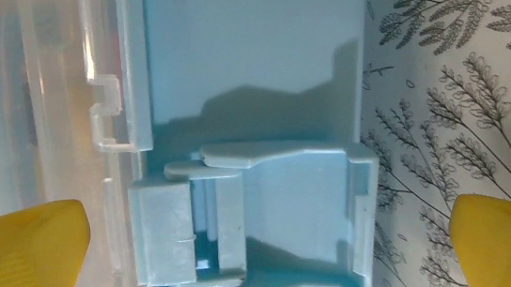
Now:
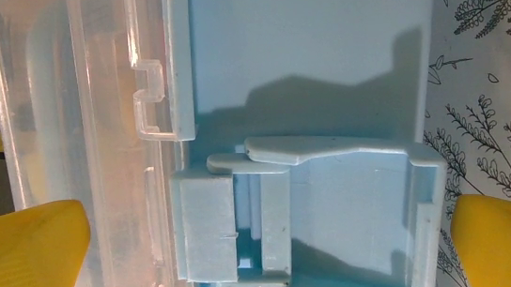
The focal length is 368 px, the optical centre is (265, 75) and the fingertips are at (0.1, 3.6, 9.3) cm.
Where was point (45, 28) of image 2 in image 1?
out of view
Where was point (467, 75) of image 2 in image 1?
[390, 81]
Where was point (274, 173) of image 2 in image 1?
[228, 177]
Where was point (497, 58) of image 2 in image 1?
[412, 66]
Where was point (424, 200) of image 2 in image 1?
[361, 192]
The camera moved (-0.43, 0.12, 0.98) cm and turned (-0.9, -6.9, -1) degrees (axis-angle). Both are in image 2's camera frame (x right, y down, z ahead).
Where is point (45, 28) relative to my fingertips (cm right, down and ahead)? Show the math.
Match in image 1: out of view, so can't triangulate
Depth by eye: about 9.9 cm
Right of the camera = (x - centre x) * depth / focal length = (45 - 265) * 9.9 / 368 = -5.9 cm
Down from the camera = (y - centre y) * depth / focal length = (28 - 75) * 9.9 / 368 = -1.3 cm
From the fingertips = (right, down, depth) - fingertips = (-5.9, -1.3, 9.9) - (0.1, 3.6, 9.3) = (-6.0, -4.9, 0.6) cm
Would closing now pinch that exact spot? no
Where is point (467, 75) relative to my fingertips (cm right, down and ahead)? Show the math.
Match in image 1: (390, 81)
Lens distortion: small
Corrected for the turn = (390, 81) rotated by (0.9, 6.9, 1) degrees = (442, 78)
Disparity in x = 442 - 467 = -25 px
Pixels from centre = 442 - 265 = 177 px
Depth = (focal length * move right - pixels from centre * move ahead) / disparity = (368 * (-0.43) - 177 * 0.98) / (-25) = (-158.24 - 173.46) / (-25) = -331.7 / (-25) = 13.3 cm
Right of the camera = (x - centre x) * depth / focal length = (467 - 265) * 13.3 / 368 = 7.3 cm
Down from the camera = (y - centre y) * depth / focal length = (75 - 75) * 13.3 / 368 = 0.0 cm
From the fingertips = (right, down, depth) - fingertips = (7.3, 0.0, 13.3) - (0.1, 3.6, 9.3) = (7.2, -3.6, 4.0) cm
Would closing now pinch that exact spot? no
